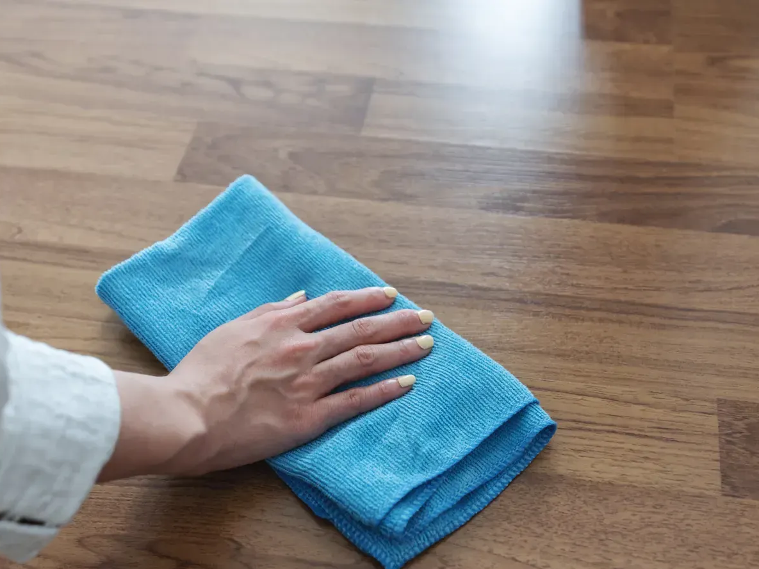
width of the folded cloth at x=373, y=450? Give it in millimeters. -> 134 mm, roughly.
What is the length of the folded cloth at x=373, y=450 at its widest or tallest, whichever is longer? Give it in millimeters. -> Roughly 260 mm at its longest.
